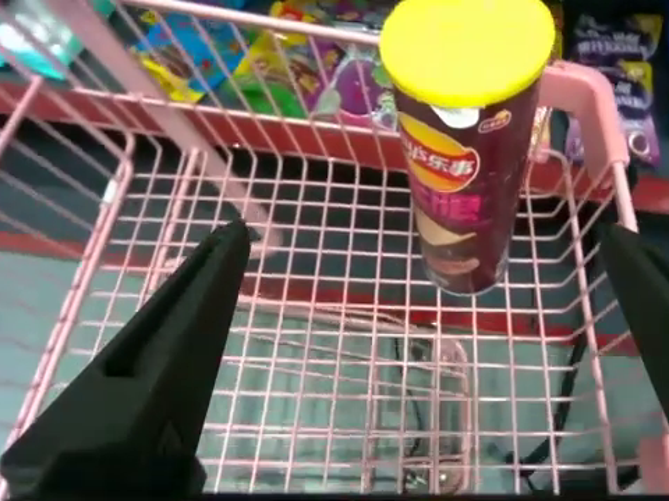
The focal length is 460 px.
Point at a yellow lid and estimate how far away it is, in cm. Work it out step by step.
Position in the image: (464, 48)
Endpoints: (381, 53), (549, 53)
Span in pixels = 549 - 381 = 168 px
Real span ≈ 6.6 cm
Depth = focal length · real span / span in pixels = 460 · 6.6 / 168 = 18.1 cm
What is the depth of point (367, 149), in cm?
52.5
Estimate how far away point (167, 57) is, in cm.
54.2
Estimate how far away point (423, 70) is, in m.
0.178
